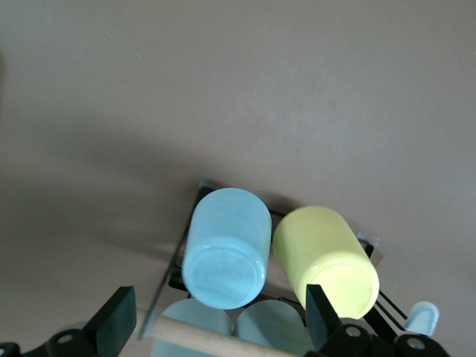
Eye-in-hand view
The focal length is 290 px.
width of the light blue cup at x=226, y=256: 6.1 cm
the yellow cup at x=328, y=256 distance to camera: 19.8 cm
